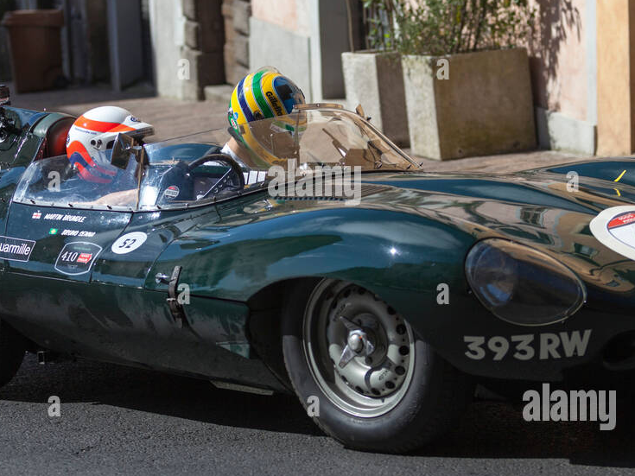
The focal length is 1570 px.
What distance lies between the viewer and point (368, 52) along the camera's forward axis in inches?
499

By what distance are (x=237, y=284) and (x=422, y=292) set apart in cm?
72

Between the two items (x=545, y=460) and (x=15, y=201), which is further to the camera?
(x=15, y=201)

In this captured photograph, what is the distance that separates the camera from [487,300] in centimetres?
454

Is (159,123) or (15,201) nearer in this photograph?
(15,201)

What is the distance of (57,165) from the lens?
6086mm

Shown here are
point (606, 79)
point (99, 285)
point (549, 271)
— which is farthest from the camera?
point (606, 79)

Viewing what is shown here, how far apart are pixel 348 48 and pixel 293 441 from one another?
34.3ft

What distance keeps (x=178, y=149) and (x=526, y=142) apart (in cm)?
662

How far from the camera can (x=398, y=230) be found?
479cm

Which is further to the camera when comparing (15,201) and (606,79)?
(606,79)

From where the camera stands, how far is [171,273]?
17.3 feet

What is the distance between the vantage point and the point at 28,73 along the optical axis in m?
21.5

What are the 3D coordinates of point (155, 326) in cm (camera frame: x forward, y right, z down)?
(536, -55, 30)

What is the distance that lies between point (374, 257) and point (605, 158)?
64.3 inches

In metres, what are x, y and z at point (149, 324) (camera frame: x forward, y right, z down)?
(5.37, -0.57, 0.29)

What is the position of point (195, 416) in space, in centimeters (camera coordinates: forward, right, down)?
(572, -44, 65)

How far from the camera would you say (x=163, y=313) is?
5302 millimetres

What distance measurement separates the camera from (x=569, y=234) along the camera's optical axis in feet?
16.3

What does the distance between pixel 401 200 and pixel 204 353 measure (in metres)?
0.83

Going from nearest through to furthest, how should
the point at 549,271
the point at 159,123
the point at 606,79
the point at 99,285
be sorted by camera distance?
the point at 549,271 < the point at 99,285 < the point at 606,79 < the point at 159,123

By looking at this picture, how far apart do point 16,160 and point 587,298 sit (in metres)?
2.74

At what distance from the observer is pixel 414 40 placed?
39.5 feet
